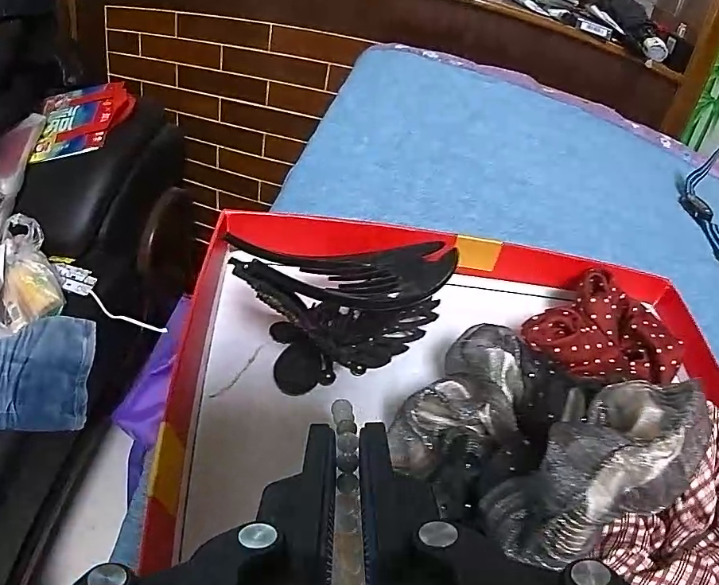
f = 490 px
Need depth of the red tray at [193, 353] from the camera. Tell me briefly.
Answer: The red tray at [193, 353] is at a depth of 17.1 cm.
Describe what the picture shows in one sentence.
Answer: A black gripper holds a string of grey beads over a red-rimmed box containing a black hair clip and several scrunchies, with a blue-covered surface behind it.
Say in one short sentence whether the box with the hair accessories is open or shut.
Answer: The box is open.
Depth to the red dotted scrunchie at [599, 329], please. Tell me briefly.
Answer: The depth of the red dotted scrunchie at [599, 329] is 20.7 cm.
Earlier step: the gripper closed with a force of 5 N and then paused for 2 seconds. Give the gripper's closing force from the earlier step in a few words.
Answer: 5 N
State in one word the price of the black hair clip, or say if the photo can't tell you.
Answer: Unknown
